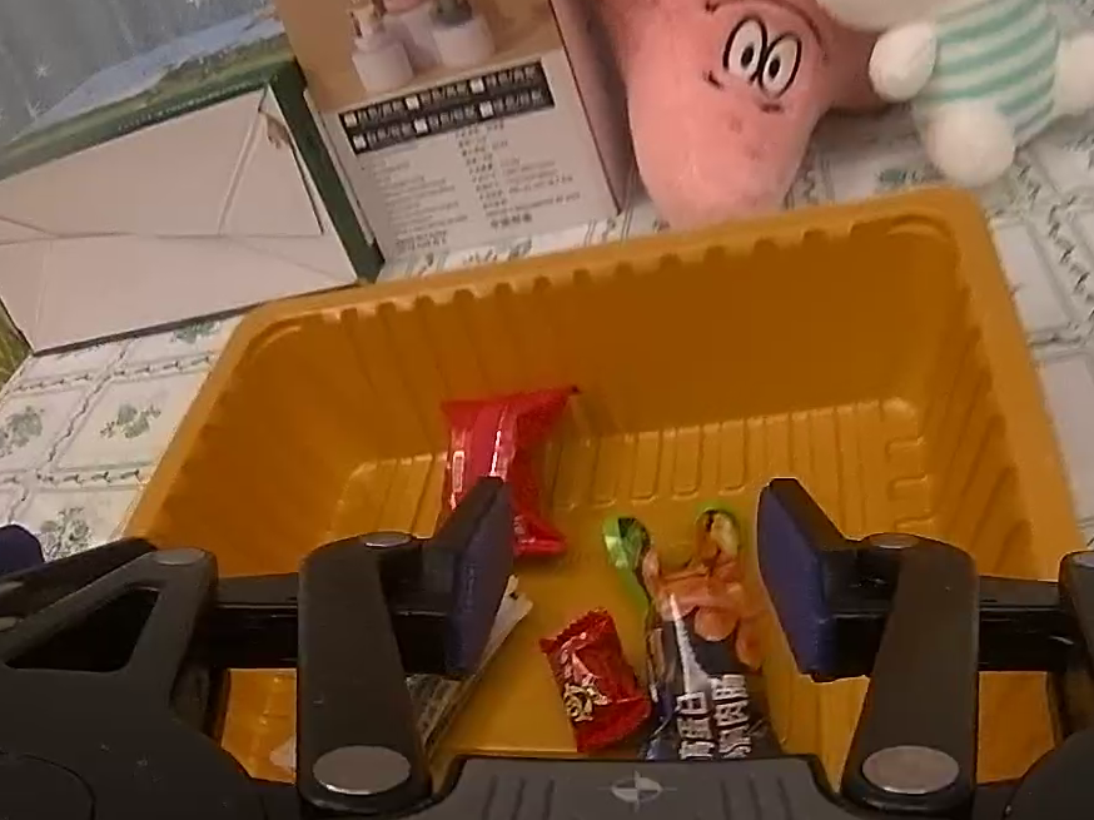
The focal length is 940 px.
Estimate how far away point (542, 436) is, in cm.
30.2
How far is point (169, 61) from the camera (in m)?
0.533
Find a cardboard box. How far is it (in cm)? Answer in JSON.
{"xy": [466, 97], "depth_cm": 43.5}
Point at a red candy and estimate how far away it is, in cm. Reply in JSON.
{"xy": [606, 706], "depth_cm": 22.3}
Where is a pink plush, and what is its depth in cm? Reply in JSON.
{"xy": [731, 56], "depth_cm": 41.8}
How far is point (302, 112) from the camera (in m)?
0.434
